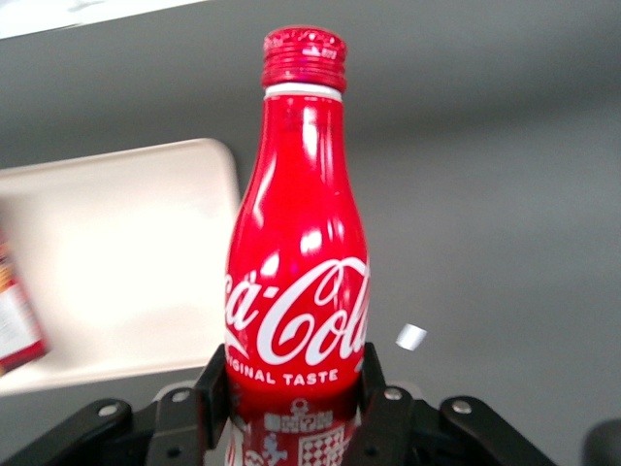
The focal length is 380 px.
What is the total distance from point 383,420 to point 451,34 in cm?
45.3

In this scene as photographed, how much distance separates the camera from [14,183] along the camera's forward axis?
446mm

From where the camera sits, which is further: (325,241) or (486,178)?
(486,178)

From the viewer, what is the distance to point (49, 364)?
0.458 meters

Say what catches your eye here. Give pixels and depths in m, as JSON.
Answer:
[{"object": "bottle", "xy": [298, 272], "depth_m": 0.104}]

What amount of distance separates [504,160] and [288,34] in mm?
397

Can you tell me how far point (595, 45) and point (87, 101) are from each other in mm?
590

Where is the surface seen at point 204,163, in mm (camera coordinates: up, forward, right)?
(82, 439, -130)

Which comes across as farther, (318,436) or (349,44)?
(349,44)

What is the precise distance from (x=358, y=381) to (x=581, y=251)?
1.414 ft

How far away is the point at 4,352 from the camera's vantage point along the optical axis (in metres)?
0.423

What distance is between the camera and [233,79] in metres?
0.433

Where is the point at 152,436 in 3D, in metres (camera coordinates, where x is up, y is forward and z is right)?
(-0.047, 0.085, -0.037)

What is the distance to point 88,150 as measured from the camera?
1.449ft

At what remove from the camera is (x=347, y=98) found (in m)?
0.432

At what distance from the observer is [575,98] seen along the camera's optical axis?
42.5 cm

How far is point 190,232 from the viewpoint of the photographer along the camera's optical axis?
444 millimetres
